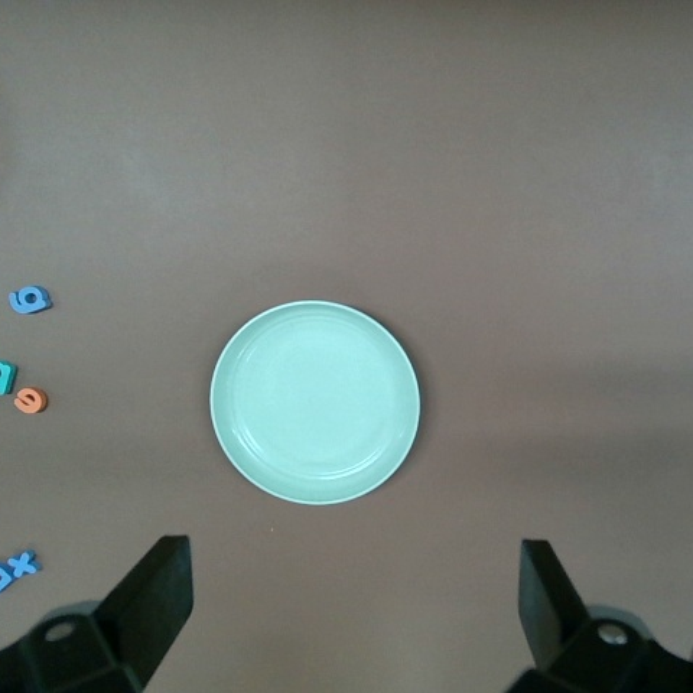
Operator: Measure the gap from the fingertips to the plate located at [315, 390].
[A] 38.9 centimetres [B] 21.1 centimetres
Robot: A
